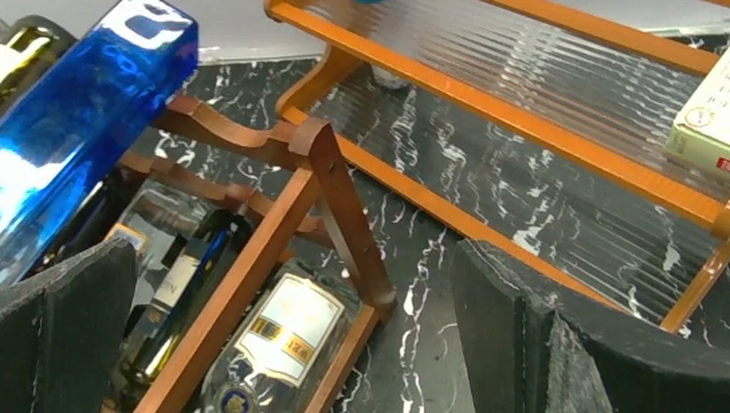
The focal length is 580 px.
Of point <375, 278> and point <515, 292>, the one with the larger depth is point <375, 278>.
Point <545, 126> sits 46.7 cm from the camera.
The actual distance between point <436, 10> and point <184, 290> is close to 36.7 cm.
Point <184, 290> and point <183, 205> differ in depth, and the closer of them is point <184, 290>.
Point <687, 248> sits 55.0 cm from the camera.
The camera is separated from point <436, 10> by 57.9 cm.
